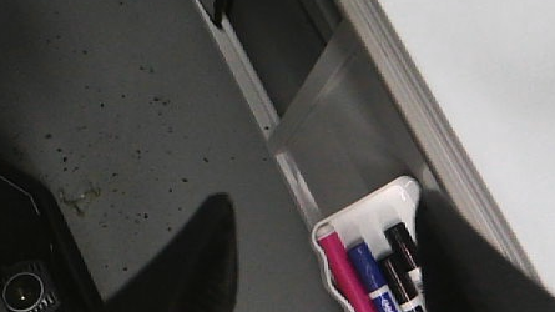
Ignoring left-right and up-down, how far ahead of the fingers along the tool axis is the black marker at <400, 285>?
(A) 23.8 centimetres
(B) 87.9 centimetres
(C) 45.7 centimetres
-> A
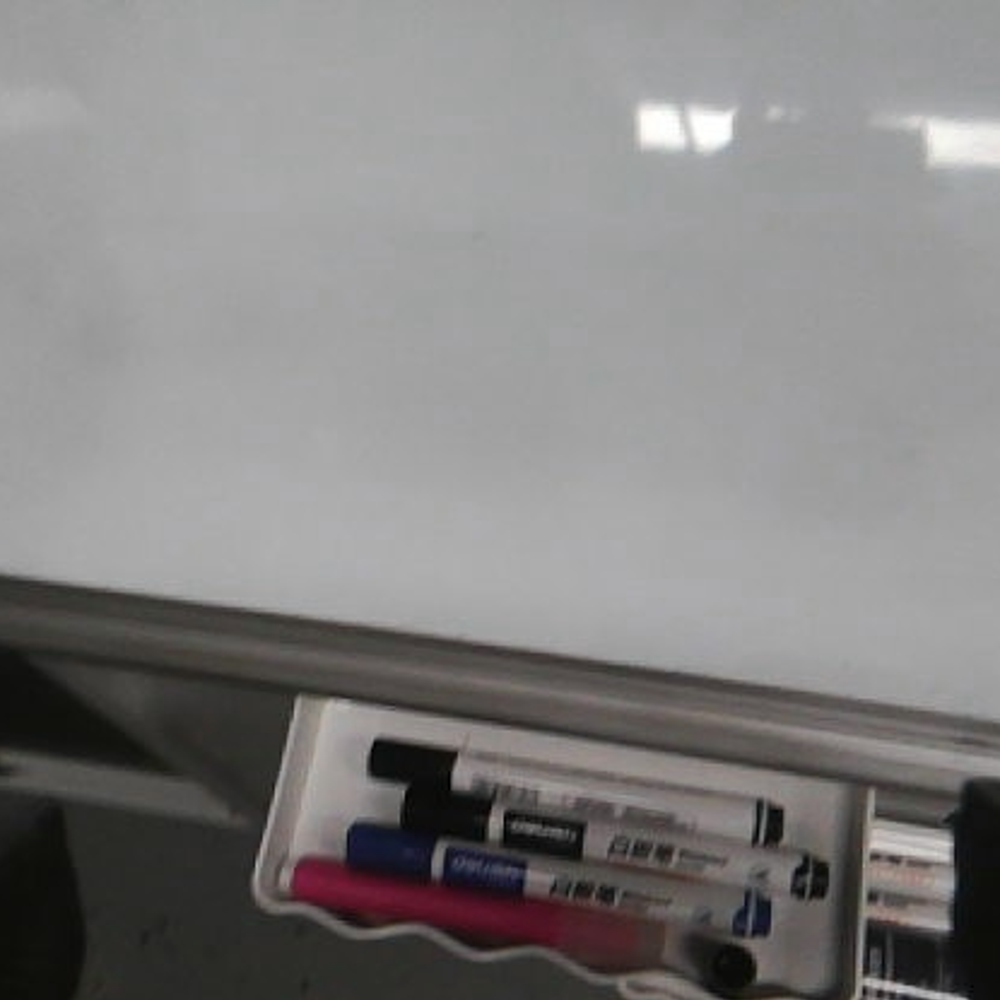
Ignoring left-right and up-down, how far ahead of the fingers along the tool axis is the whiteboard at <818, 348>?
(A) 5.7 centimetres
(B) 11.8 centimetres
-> B
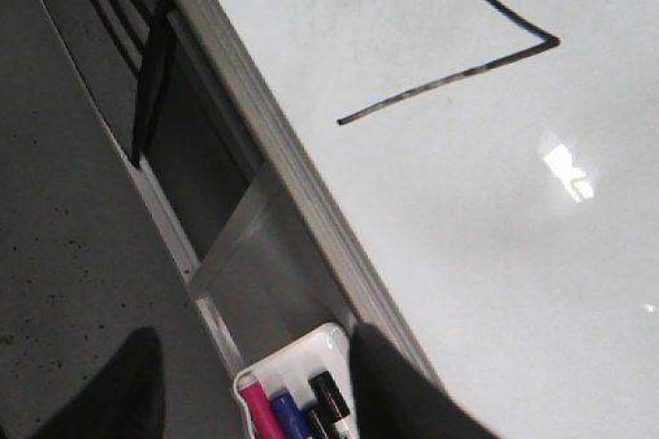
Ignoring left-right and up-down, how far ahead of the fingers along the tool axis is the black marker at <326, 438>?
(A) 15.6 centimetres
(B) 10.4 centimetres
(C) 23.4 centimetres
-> C
